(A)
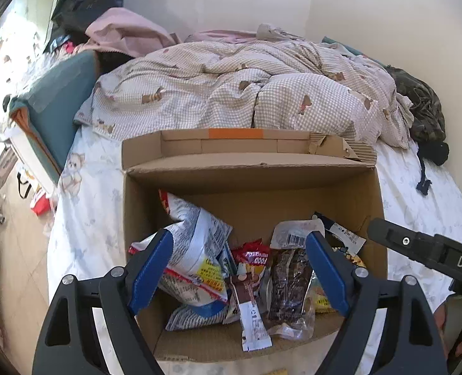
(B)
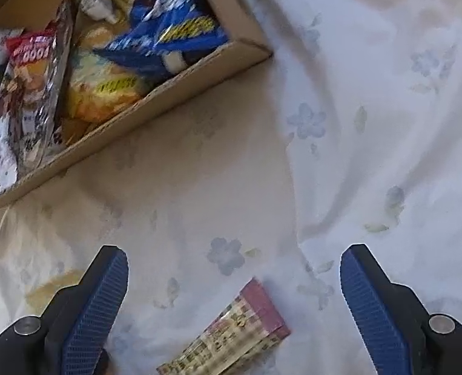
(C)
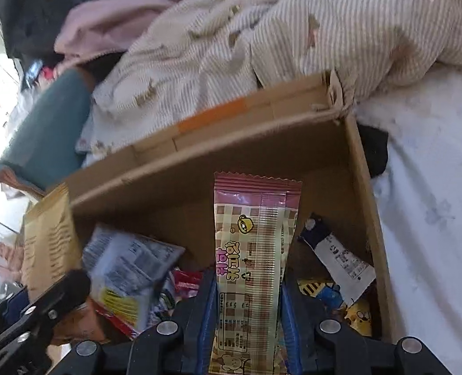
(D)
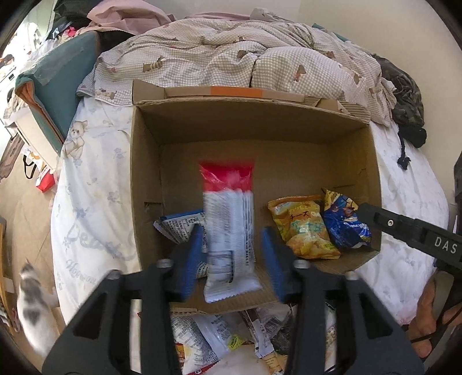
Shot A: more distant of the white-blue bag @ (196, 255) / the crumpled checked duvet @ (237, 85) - the crumpled checked duvet
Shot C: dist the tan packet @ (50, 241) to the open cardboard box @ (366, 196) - 19.3 cm
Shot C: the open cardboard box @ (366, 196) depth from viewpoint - 13.0 cm
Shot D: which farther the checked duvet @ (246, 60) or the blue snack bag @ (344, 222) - the checked duvet
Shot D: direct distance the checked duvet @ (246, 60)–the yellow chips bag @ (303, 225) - 40.1 cm
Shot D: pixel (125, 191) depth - 25.0 cm
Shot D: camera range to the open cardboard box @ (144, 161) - 14.8 cm
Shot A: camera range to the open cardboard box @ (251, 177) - 19.7 cm
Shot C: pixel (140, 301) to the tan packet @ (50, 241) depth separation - 7.1 cm
